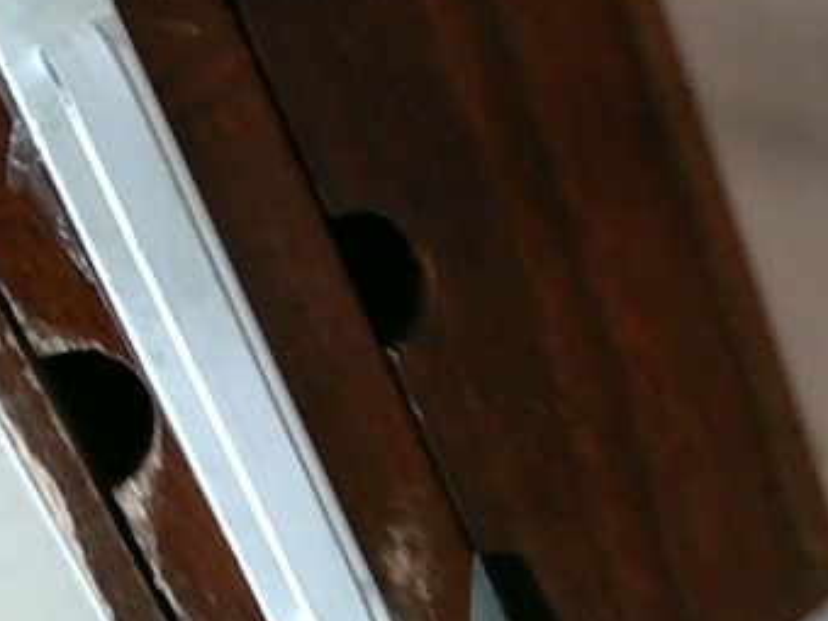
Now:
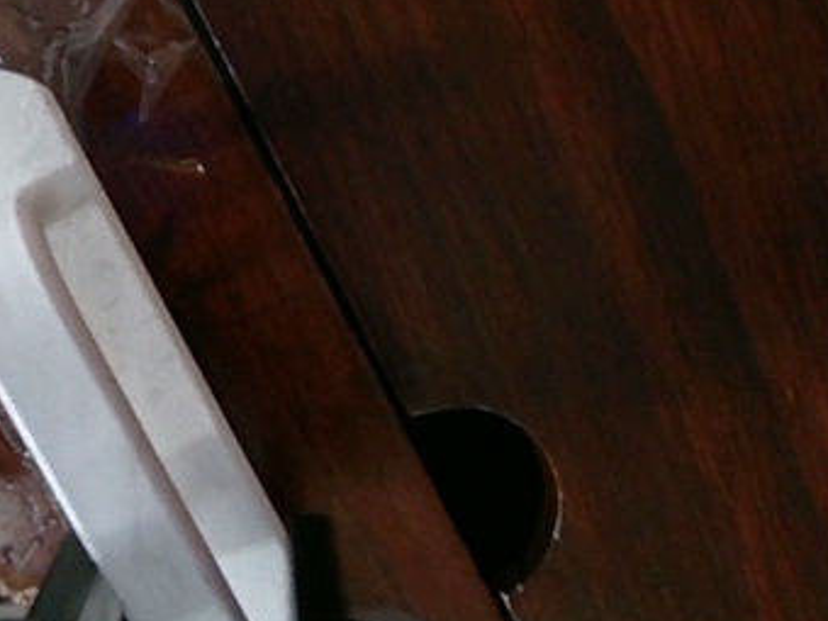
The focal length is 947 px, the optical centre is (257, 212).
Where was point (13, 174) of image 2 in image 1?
[67, 18]
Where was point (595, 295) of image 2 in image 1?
[454, 140]
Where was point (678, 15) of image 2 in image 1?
out of view
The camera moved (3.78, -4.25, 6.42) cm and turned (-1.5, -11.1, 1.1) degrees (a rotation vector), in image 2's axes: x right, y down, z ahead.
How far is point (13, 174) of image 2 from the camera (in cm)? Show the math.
In image 1: (67, 18)
Lens distortion: small
Corrected for the turn = (67, 18) rotated by (1.5, 11.1, -1.1) degrees = (249, -2)
Disparity in x = 249 - 13 = 236 px
Pixels from centre = 249 - 257 = -8 px
Depth = (focal length × move right - pixels from centre × move ahead) / disparity = (947 × 3.78 - (-8) × 6.42) / 236 = (3579.66 - (-51.36)) / 236 = 3631.02 / 236 = 15.4 cm
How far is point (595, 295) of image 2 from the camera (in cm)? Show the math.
In image 1: (454, 140)
Lens distortion: small
Corrected for the turn = (454, 140) rotated by (1.5, 11.1, -1.1) degrees = (655, 104)
Disparity in y = 104 - 295 = -191 px
Pixels from centre = 104 - 212 = -108 px
Depth = (focal length × move down - pixels from centre × move ahead) / disparity = (947 × (-4.25) - (-108) × 6.42) / (-191) = (-4024.75 - (-693.36)) / (-191) = -3331.39 / (-191) = 17.4 cm
